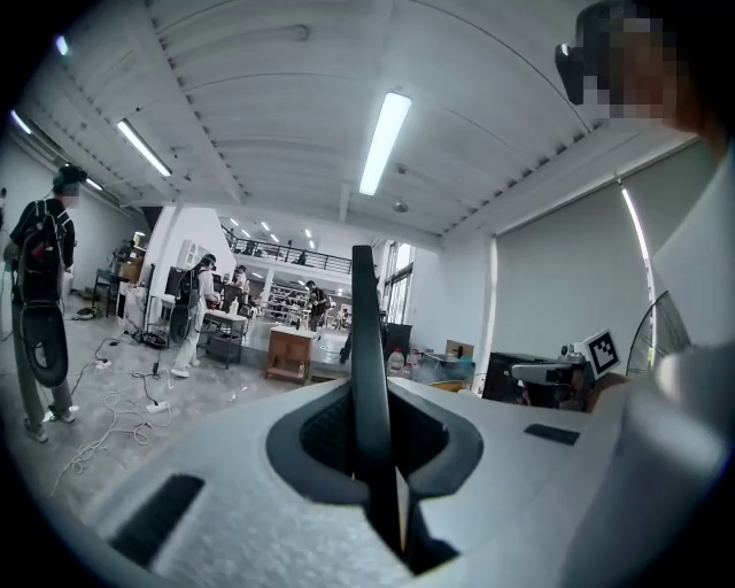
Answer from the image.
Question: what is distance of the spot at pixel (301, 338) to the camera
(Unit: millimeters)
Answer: about 2318 mm

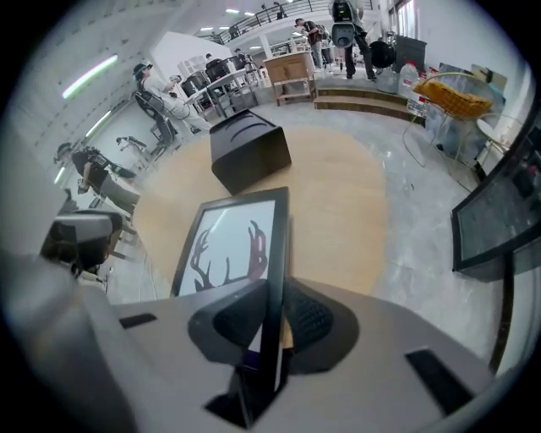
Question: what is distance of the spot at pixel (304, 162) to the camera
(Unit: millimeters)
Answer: about 241 mm

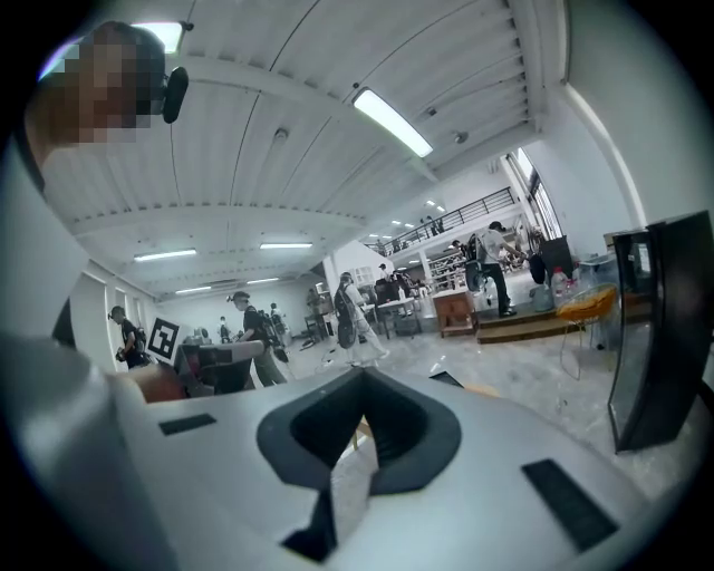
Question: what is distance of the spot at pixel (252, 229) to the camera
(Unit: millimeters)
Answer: about 2864 mm

